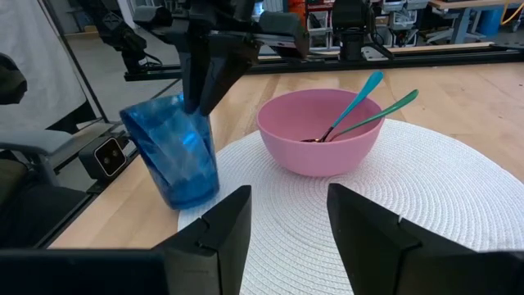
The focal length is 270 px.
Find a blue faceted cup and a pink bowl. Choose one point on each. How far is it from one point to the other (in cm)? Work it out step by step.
Blue faceted cup: pixel (177, 152), depth ≈ 26.5 cm
Pink bowl: pixel (318, 130), depth ≈ 38.2 cm
Offset across the image ≈ 16.9 cm
Depth offset = 38.2 - 26.5 = 11.7 cm
Straight-line distance = √(offset across the image² + depth offset²) = √(16.9² + 11.7²) = 20.6 cm
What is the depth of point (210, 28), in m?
0.259
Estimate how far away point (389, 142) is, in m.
0.373
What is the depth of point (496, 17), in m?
2.945
